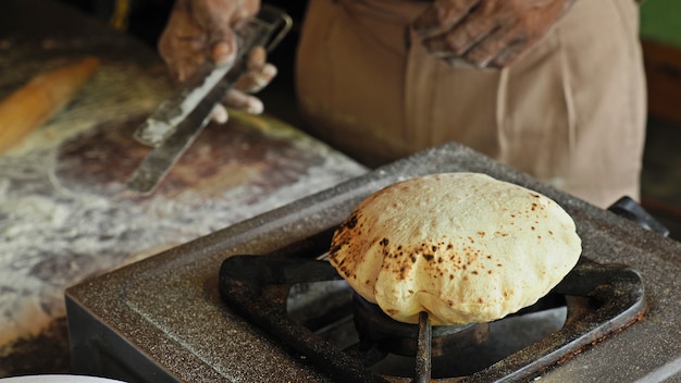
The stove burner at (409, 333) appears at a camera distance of nine hundred ninety millimetres.
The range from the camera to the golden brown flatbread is nine hundred forty-five millimetres.
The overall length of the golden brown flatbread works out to one hundred sixty-one millimetres.
